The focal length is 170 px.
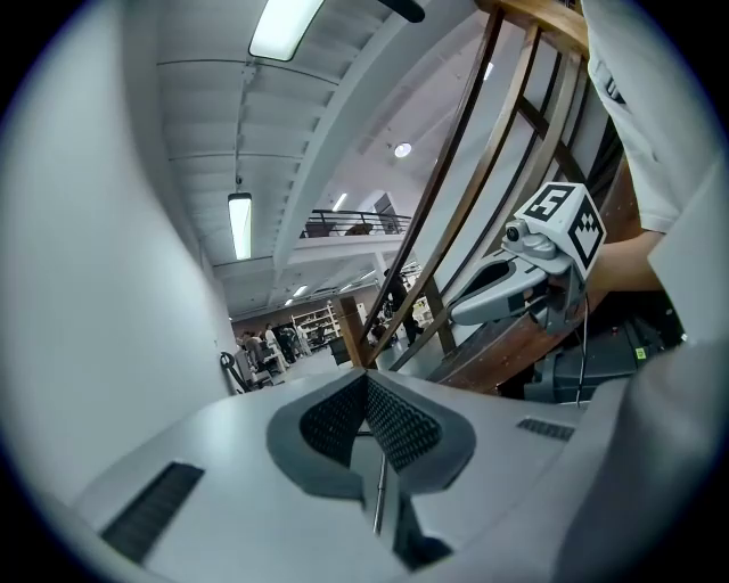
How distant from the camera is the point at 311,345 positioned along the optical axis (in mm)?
5694

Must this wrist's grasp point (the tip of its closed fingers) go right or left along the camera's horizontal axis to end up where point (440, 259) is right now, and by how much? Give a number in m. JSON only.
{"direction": "right", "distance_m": 0.342}

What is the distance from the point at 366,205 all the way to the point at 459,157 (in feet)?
11.425

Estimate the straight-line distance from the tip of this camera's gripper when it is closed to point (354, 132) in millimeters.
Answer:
1602

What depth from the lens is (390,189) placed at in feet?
15.619

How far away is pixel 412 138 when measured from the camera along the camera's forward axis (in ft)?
12.037

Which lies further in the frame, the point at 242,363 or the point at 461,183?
the point at 242,363

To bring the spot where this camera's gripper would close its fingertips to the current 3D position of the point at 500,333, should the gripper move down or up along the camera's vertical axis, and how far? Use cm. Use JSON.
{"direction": "down", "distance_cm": 17.7}

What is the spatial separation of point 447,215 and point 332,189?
3.174 meters

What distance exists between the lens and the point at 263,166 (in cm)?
125.3

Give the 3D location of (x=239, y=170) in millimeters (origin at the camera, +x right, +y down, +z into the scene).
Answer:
(-1118, -1054, 1152)

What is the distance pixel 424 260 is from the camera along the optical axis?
2.584 m

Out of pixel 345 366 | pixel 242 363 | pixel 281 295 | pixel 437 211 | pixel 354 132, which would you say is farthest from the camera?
pixel 281 295

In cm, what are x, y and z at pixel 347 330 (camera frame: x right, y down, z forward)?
(-15.0, 38.2, 149.1)

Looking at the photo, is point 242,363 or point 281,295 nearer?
point 242,363

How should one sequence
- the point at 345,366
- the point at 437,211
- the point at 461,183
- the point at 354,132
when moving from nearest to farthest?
the point at 354,132 < the point at 461,183 < the point at 437,211 < the point at 345,366

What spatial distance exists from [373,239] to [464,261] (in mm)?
3000

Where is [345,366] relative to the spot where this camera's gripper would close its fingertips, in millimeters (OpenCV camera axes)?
(-462, 1806, 3733)

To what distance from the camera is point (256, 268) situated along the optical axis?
9.967 ft

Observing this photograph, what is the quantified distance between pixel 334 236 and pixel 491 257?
440.6 centimetres

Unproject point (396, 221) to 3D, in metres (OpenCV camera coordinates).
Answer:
(1.058, -2.194, 5.405)

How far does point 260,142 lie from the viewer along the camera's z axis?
3.309 ft

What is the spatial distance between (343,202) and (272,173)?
134.65 inches

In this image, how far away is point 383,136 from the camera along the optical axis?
135.90 inches

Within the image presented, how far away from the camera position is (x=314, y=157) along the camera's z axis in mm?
1204

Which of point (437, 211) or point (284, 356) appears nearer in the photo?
point (437, 211)

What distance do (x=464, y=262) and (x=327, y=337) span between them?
197.00 inches
